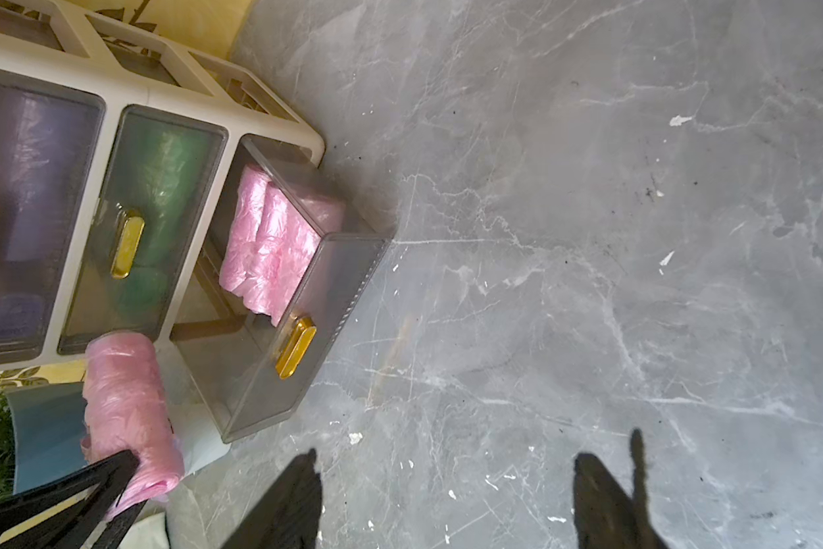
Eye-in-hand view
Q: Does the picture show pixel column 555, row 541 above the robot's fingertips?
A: No.
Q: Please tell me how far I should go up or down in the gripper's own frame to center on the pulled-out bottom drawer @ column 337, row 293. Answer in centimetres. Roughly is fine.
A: 10 centimeters down.
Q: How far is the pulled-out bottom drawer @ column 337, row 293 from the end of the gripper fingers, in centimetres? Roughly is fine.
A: About 24 centimeters.
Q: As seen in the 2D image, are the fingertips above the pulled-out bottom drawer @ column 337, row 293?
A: No.
